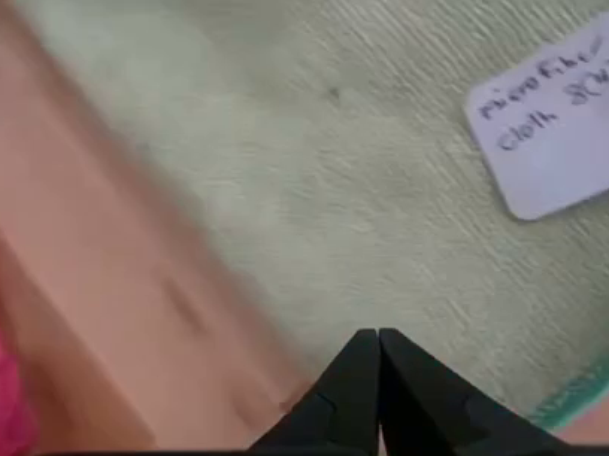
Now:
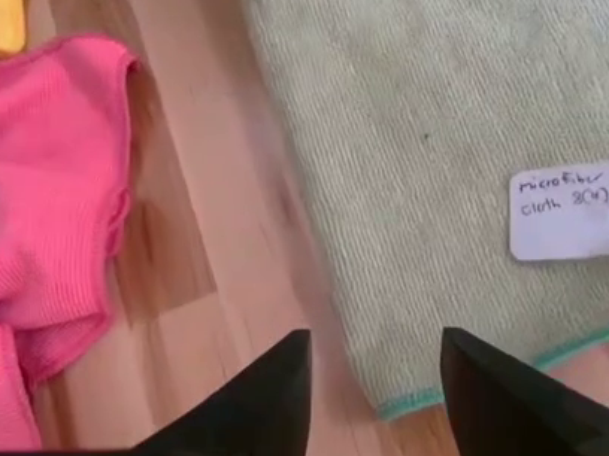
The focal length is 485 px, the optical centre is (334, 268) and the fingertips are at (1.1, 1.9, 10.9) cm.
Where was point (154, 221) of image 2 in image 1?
[55, 380]
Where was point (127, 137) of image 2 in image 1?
out of view
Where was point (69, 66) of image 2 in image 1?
out of view
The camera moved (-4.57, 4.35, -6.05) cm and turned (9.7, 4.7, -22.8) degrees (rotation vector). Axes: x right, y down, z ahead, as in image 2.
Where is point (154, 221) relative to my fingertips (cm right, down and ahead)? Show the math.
Match in image 1: (55, 380)
Lens distortion: small
Corrected for the turn = (55, 380) rotated by (-9.7, -4.7, 22.8) degrees = (-52, 338)
Shift in x = -52 − 154 = -206 px
Pixels from centre = -52 − 334 = -386 px
Depth = (focal length × move right − pixels from centre × move ahead) ÷ shift = (485 × (-4.57) − (-386) × (-6.05)) ÷ (-206) = (-2216.45 − 2335.3) ÷ (-206) = -4551.75 ÷ (-206) = 22.1 cm
Right of the camera = (x − centre x) × depth ÷ focal length = (154 − 334) × 22.1 ÷ 485 = -8.2 cm
Down from the camera = (y − centre y) × depth ÷ focal length = (221 − 268) × 22.1 ÷ 485 = -2.1 cm
Offset = (right, down, depth) − fingertips = (-8.2, -2.1, 22.1) − (1.1, 1.9, 10.9) = (-9.3, -4.0, 11.2) cm
Is that point where the fingertips would close? no
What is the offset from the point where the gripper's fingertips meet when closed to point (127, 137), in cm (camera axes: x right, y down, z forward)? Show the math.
Match in image 1: out of view, so can't triangulate
Depth ≈ 22.1 cm
Right of the camera = (x − centre x) × depth ÷ focal length = (127 − 334) × 22.1 ÷ 485 = -9.4 cm
Down from the camera = (y − centre y) × depth ÷ focal length = (137 − 268) × 22.1 ÷ 485 = -6.0 cm
Offset = (right, down, depth) − fingertips = (-9.4, -6.0, 22.1) − (1.1, 1.9, 10.9) = (-10.5, -7.9, 11.2) cm
Is that point where the fingertips would close? no
